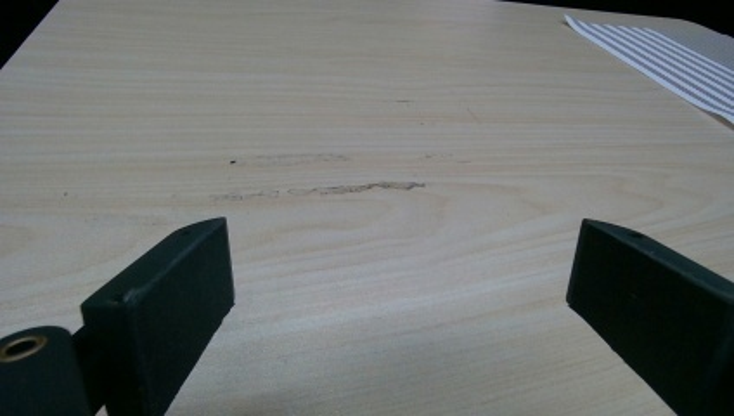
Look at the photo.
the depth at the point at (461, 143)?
Approx. 22.4 cm
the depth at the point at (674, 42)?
Approx. 46.2 cm
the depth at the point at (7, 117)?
Approx. 18.0 cm
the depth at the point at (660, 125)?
Approx. 28.6 cm
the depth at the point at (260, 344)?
Approx. 12.1 cm
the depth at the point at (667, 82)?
Approx. 35.6 cm
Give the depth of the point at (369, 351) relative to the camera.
Approx. 12.5 cm
